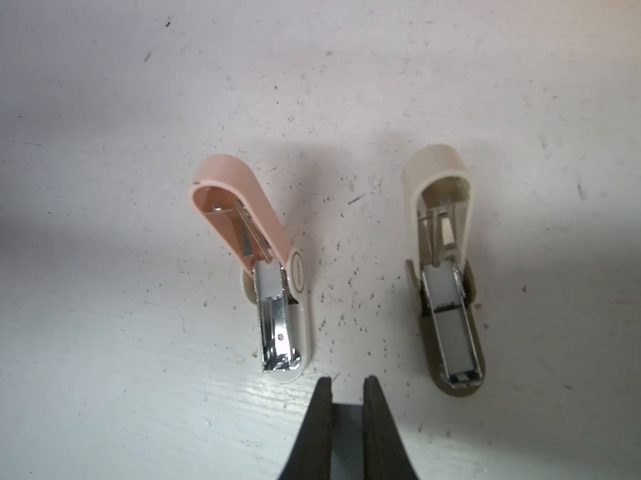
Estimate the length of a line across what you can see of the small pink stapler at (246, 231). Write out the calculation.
True size ≈ 10.6 cm
Edge pixels: (214, 155), (305, 367)
Size in pixels = √((305 - 214)² + (367 - 155)²) = 231 px
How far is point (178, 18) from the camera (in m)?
0.201
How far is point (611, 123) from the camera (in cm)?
14.8
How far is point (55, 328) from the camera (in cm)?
17.6
